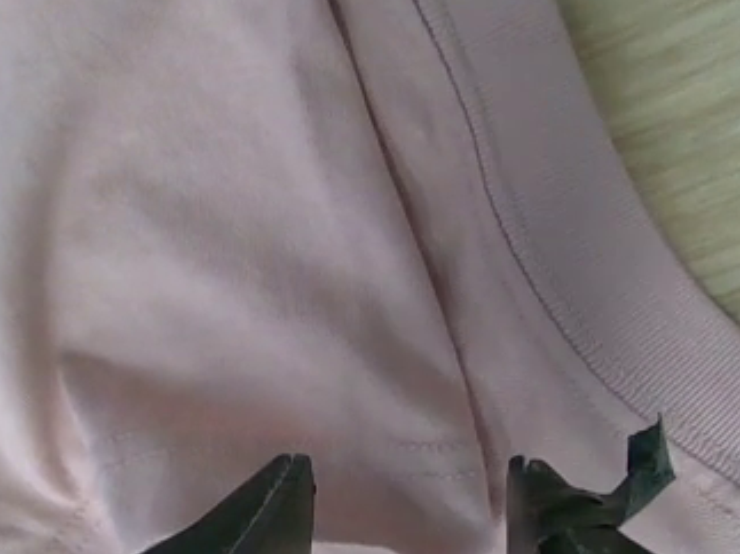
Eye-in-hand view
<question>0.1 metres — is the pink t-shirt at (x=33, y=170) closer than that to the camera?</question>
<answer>no</answer>
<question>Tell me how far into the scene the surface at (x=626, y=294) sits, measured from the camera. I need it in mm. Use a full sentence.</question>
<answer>The z-distance from the camera to the surface at (x=626, y=294) is 160 millimetres.</answer>
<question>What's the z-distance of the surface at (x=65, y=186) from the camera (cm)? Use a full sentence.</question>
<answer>The surface at (x=65, y=186) has a depth from the camera of 19.0 centimetres.</answer>
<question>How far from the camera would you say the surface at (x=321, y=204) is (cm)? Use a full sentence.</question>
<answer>The range from the camera to the surface at (x=321, y=204) is 17.0 centimetres.</answer>
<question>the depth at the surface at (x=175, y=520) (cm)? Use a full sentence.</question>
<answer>From the lens, the surface at (x=175, y=520) is about 19.8 centimetres away.</answer>
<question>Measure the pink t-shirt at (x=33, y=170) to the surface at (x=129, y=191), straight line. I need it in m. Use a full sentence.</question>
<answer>From the pink t-shirt at (x=33, y=170) to the surface at (x=129, y=191) it is 0.023 metres.</answer>
